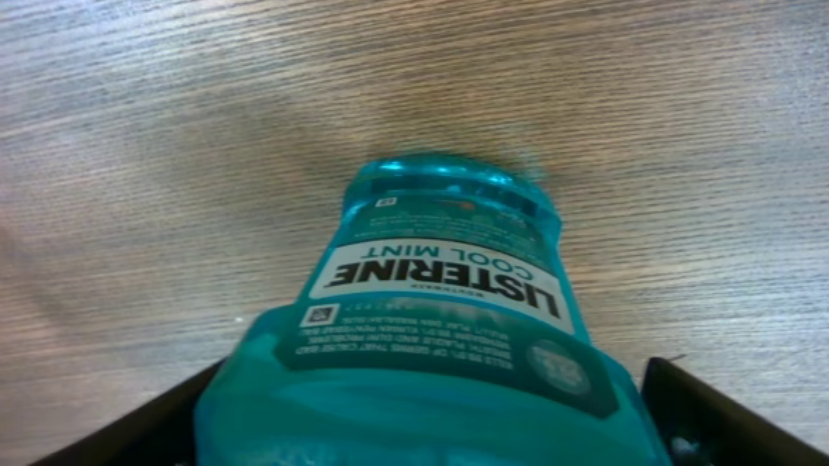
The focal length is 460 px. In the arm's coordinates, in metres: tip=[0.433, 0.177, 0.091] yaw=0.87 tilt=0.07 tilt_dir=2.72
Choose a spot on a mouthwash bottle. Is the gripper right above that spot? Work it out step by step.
Mouthwash bottle: at (427, 365)
Where the gripper would land: (451, 208)
Offset right in the picture ≈ -0.002 m
Offset up in the picture ≈ 0.018 m, after correcting for the viewing angle (in raw pixels, the point is below the landing spot)
Picture right, in the arm's axes = (cos(yaw), sin(yaw)) = (cos(0.87), sin(0.87)) = (0.645, 0.764)
Picture up, in the arm's axes = (-sin(yaw), cos(yaw)) = (-0.764, 0.645)
Move = offset right × picture right + offset up × picture up = -0.002 × (0.645, 0.764) + 0.018 × (-0.764, 0.645) = (-0.015, 0.010) m
Goal = tip + move = (0.433, 0.177) + (-0.015, 0.010) = (0.418, 0.187) m
Length of the move = √((-0.015)² + 0.010²) = 0.018 m
Lined up (within 0.02 m)? 0.018 < 0.02, so yes
